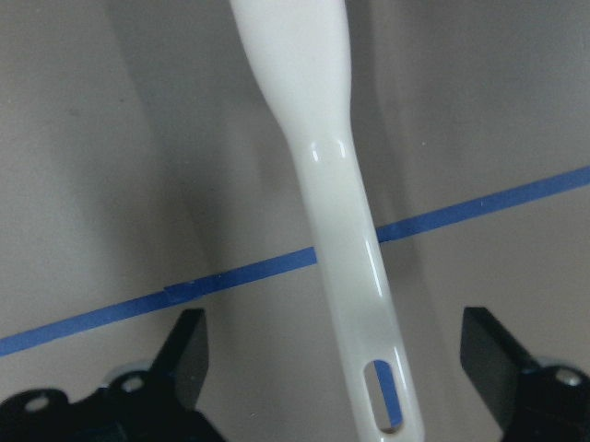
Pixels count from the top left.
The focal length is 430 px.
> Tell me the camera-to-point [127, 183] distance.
215 millimeters
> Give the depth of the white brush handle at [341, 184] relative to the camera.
159 millimeters
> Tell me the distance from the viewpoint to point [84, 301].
232 millimeters
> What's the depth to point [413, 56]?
204 millimeters
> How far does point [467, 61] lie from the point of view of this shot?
206 millimeters
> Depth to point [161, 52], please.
198 millimeters
